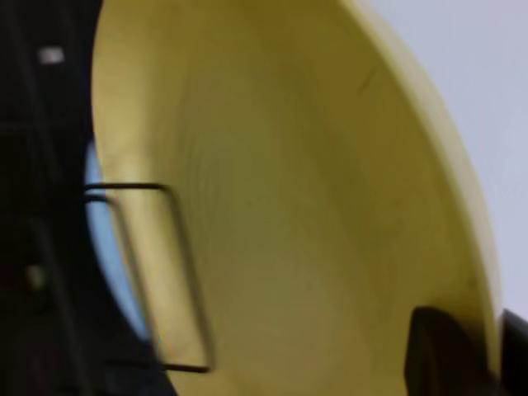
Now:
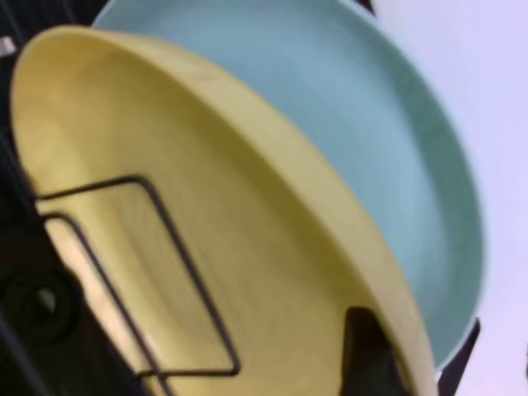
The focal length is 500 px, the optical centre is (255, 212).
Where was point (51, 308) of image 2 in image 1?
[37, 287]
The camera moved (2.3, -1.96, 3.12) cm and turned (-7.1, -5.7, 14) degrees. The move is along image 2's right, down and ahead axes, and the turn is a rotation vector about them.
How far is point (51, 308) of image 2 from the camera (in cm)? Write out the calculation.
Match in image 1: (37, 287)
Lens distortion: small
Without the rotation = (37, 287) rotated by (7.1, 5.7, -14) degrees = (112, 265)
Disparity in x = 112 - 51 = 61 px
Pixels from centre = 112 - 255 = -143 px
Depth = (focal length · move right - pixels from centre · move ahead) / disparity = (500 · 2.3 - (-143) · 3.12) / 61 = (1150 - (-446.16)) / 61 = 1596.16 / 61 = 26.2 cm
